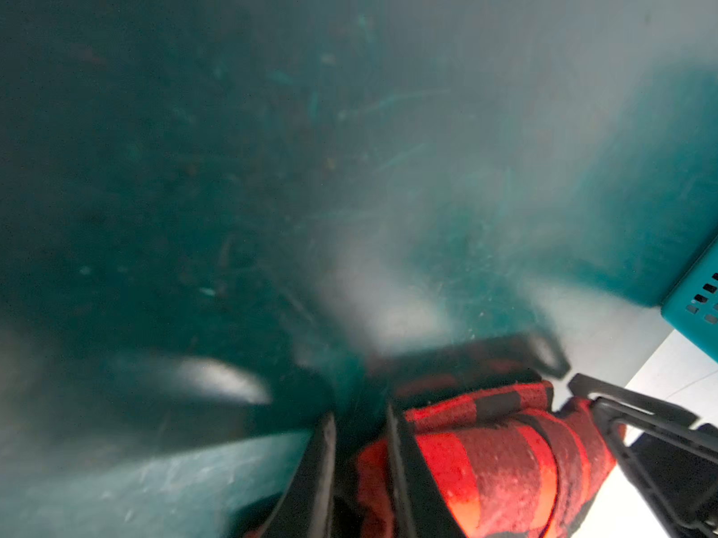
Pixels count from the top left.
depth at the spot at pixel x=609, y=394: 22 cm.
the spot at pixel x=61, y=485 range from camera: 6 cm.
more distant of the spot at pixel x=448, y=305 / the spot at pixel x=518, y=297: The spot at pixel x=518, y=297.
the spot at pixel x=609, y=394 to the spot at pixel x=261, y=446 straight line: 25 cm.
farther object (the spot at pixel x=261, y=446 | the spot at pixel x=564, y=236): The spot at pixel x=564, y=236.
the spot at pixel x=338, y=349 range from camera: 9 cm.
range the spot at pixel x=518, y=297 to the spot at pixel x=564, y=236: 3 cm.
